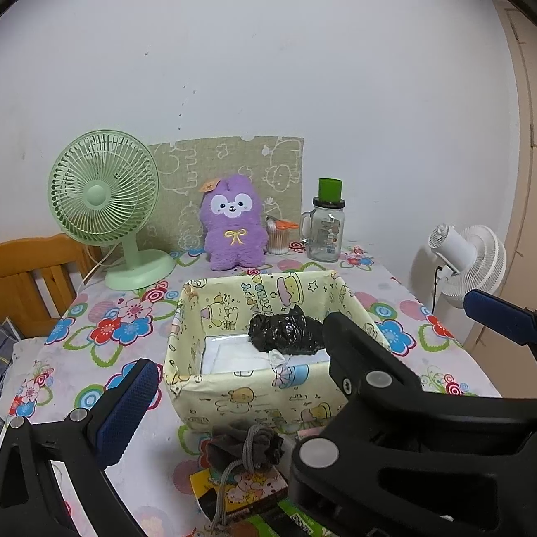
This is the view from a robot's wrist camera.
Which is nearer to the camera, would you say: the yellow cartoon-print fabric box or the white fan at <471, 254>? Format: JSON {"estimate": "yellow cartoon-print fabric box"}
More than 19 cm wide: is that true of the green-lidded jar? Format: JSON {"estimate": false}
